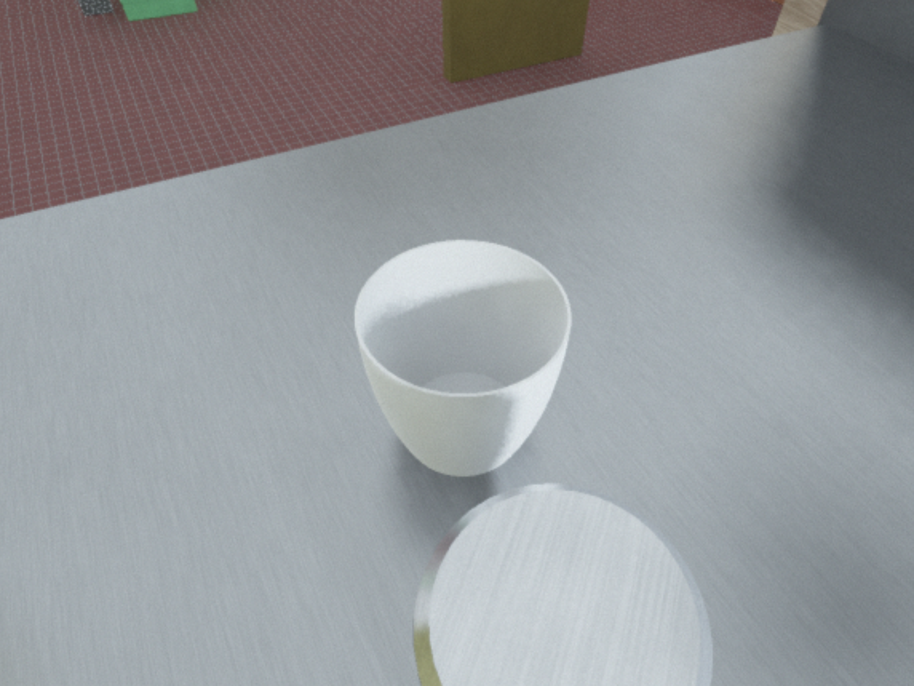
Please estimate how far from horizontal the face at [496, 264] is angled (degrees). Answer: 88 deg.
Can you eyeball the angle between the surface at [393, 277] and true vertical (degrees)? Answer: 1 deg.
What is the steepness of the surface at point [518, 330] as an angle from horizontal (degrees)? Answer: 81 deg.
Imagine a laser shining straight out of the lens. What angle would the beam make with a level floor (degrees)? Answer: 49 deg.
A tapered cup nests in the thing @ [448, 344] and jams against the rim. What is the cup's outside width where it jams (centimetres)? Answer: 9 cm.
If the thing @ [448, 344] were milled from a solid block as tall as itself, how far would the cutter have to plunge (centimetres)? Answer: 8 cm.
